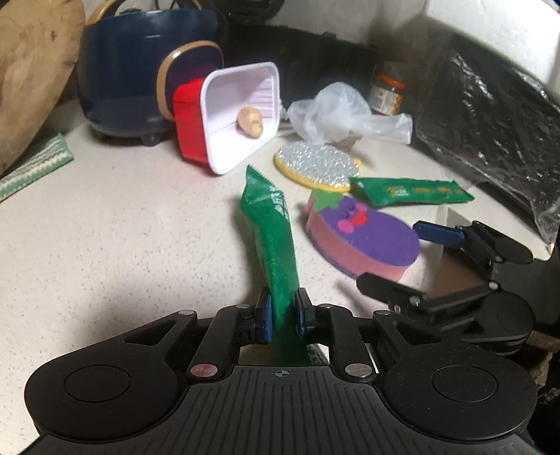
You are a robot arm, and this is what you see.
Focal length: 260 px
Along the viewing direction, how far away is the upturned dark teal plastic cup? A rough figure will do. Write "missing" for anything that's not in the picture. missing
Locate the silver scrubber and estimate the distance from the camera (cm). Write "missing" for anything that's not in the picture. (x=318, y=166), 31 cm
What's the distance to the spot at pixel (x=334, y=289) from the camera position? A rough figure will do. 20 cm.
Where in the image do you see an eggplant sponge, and how far from the camera (in cm)? Write "missing" for anything that's not in the picture. (x=364, y=241), 20 cm
